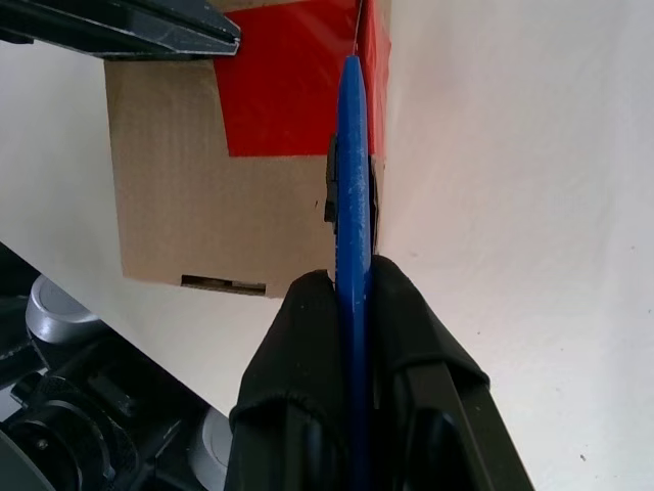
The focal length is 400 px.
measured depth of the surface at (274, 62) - 4.4 inches
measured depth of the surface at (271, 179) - 4.8 inches
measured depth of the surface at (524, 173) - 6.9 inches
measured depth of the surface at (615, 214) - 6.7 inches
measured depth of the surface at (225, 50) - 4.4 inches
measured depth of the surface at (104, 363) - 13.5 inches
